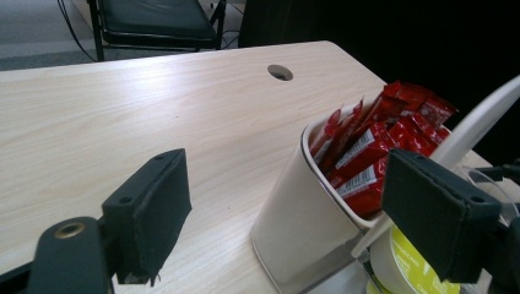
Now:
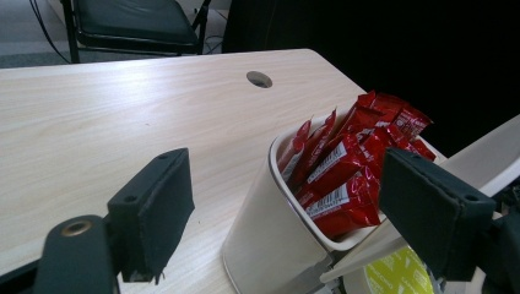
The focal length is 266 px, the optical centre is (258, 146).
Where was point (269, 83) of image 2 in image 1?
[289, 76]
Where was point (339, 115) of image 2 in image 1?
[365, 105]
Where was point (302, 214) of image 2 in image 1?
[334, 195]
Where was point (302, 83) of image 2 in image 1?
[322, 76]
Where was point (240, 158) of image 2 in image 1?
[265, 149]
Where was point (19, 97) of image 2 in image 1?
[62, 93]
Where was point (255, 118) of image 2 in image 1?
[277, 110]
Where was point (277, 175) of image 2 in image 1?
[310, 160]
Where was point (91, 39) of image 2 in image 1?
[115, 37]
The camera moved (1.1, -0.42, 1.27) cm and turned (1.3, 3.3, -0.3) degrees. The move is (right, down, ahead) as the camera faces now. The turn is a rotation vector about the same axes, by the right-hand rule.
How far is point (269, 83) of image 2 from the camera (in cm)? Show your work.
In image 1: (289, 76)
Lens distortion: small
Corrected for the turn = (289, 76) rotated by (-1.3, -3.3, 0.3) degrees = (274, 83)
Parallax in x = 274 - 269 = 5 px, too small to triangulate
Depth by eye ~ 48.5 cm
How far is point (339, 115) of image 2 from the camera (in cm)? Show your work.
In image 1: (365, 105)
Lens distortion: small
Corrected for the turn = (365, 105) rotated by (-1.3, -3.3, 0.3) degrees = (347, 112)
Parallax in x = 347 - 339 = 8 px, too small to triangulate
Depth by eye ~ 20.3 cm
